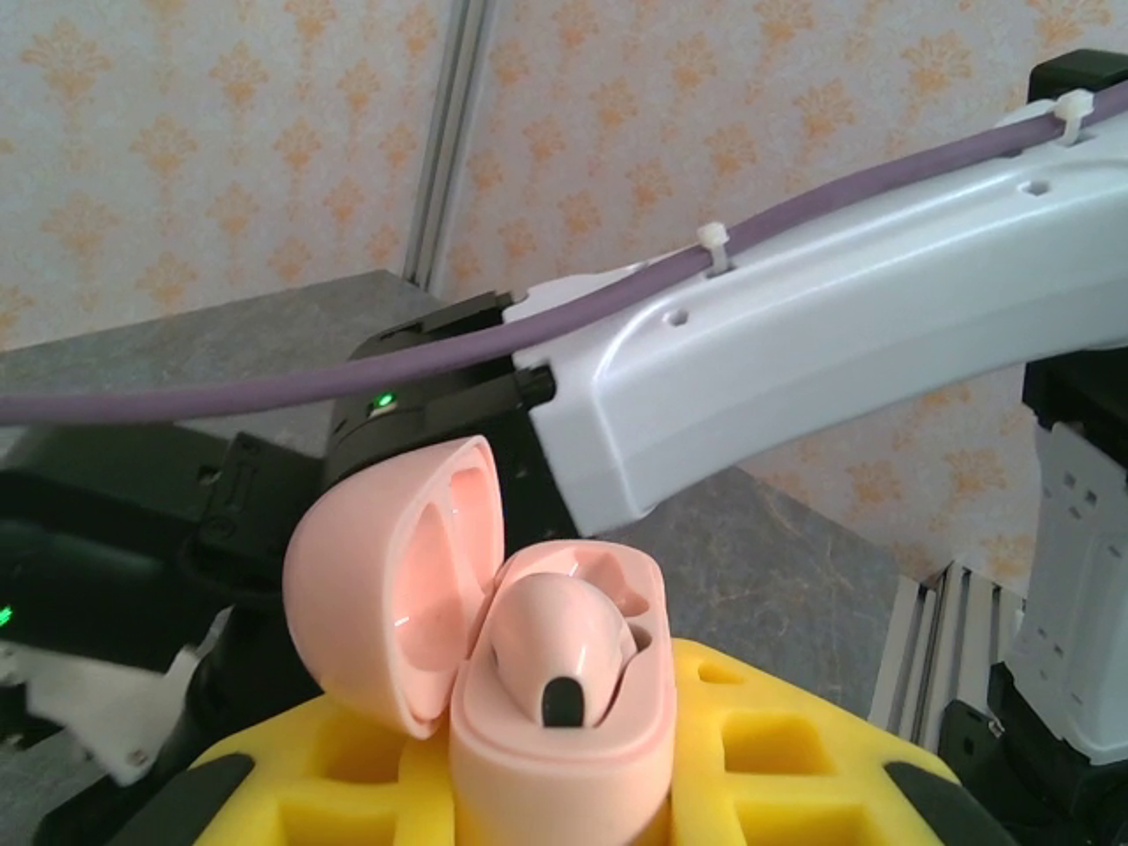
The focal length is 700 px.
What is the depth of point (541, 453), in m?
0.168
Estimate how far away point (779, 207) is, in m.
0.187
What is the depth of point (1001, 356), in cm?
18.3
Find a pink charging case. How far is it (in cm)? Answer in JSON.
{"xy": [564, 758], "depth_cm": 5.3}
